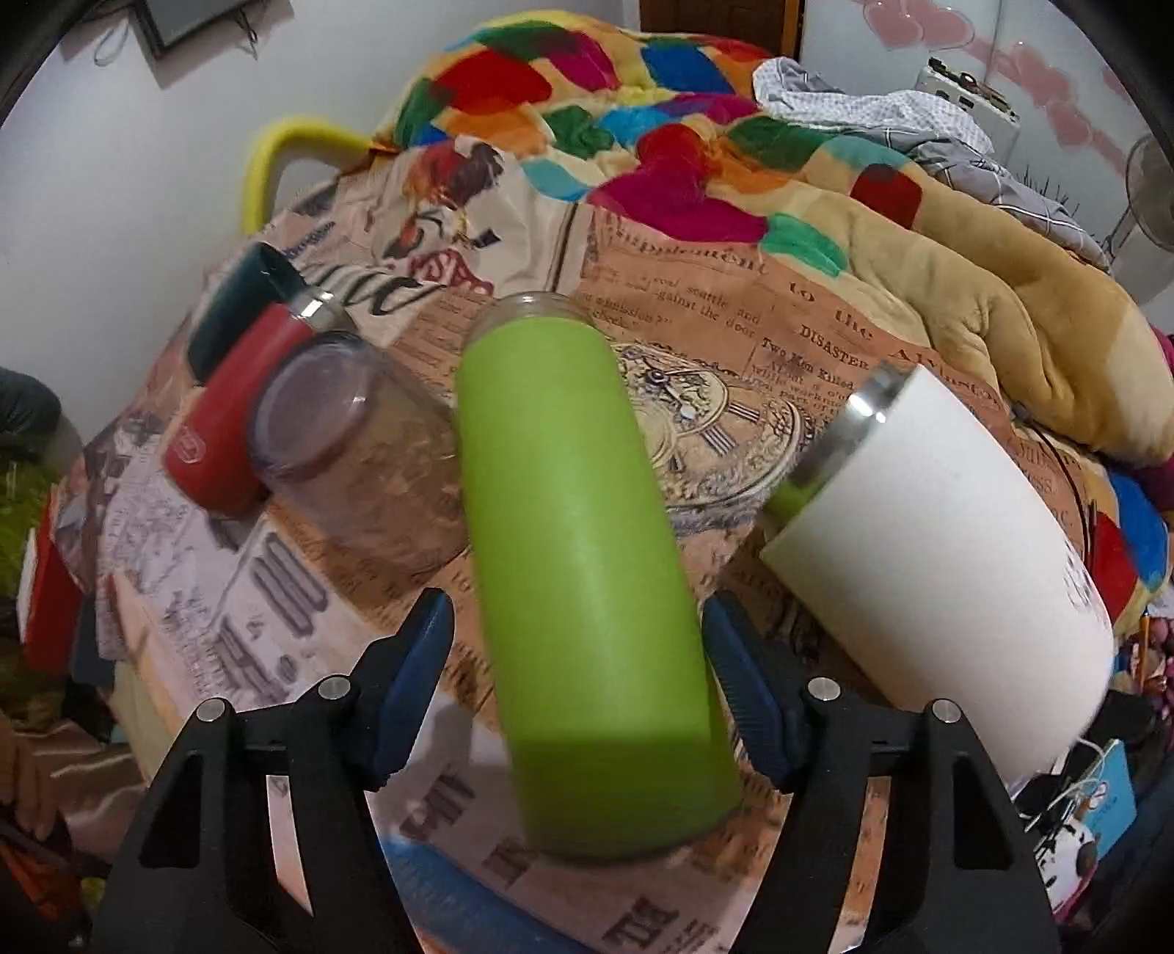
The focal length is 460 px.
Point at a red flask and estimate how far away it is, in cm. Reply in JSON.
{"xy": [205, 459], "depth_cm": 16.3}
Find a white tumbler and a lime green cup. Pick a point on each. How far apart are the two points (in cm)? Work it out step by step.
White tumbler: pixel (919, 544), depth ≈ 8.5 cm
Lime green cup: pixel (613, 726), depth ≈ 9.3 cm
Offset across the image ≈ 8.4 cm
Depth offset = 9.3 - 8.5 = 0.8 cm
Distance = sqrt(offset across the image^2 + depth offset^2) = sqrt(8.4^2 + 0.8^2) = 8.4 cm
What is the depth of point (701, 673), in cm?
10.4
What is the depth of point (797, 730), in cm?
6.2
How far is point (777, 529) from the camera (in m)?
0.118
